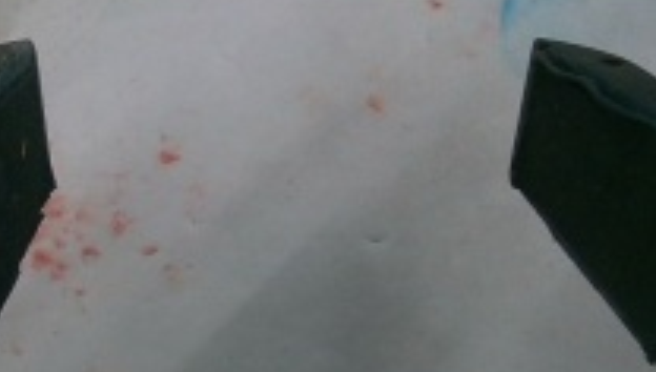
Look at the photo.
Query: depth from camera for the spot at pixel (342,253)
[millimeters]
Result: 135mm.
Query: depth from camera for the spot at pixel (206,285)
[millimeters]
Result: 134mm.
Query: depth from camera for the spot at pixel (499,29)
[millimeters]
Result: 151mm.
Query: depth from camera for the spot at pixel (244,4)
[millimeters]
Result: 160mm.
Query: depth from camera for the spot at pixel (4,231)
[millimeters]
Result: 86mm.
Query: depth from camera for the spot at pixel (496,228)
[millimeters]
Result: 134mm.
